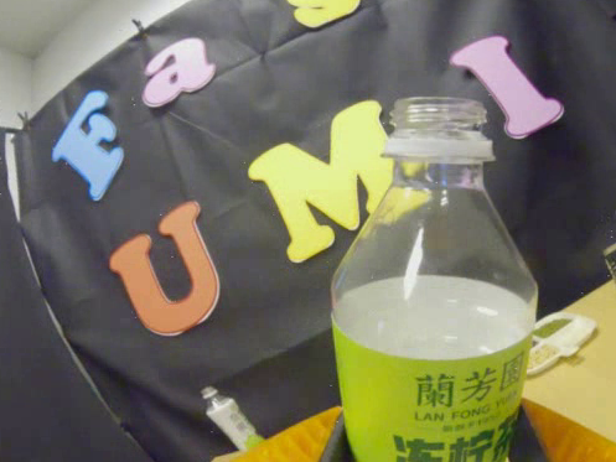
The small tube at x=229, y=416 and the surface at x=448, y=51: how much farther off is the second one? I need it in centimetres. Tell me briefly.
About 19.5 centimetres.
Based on this photo, what's the distance between the bottle at x=431, y=337 and the small tube at x=229, y=416? I need it in centimetres. Tell me briefly.
~63.4 centimetres
From this vantage point, how far off is the surface at x=160, y=51? I need it in centimetres. Tell me briefly.
Somewhere near 104.8 centimetres.
Straight-line distance, the surface at x=140, y=330 to the surface at x=448, y=51? I need it in centimetres. Tell me briefly.
Somewhere around 106.3 centimetres.
What depth does the camera see the bottle at x=431, y=337 at? I need it in centimetres. Tell me briefly.
Looks like 9.3 centimetres.
Depth to the surface at x=140, y=330, please. I need it in centimetres. Tell me briefly.
Around 92.0 centimetres.
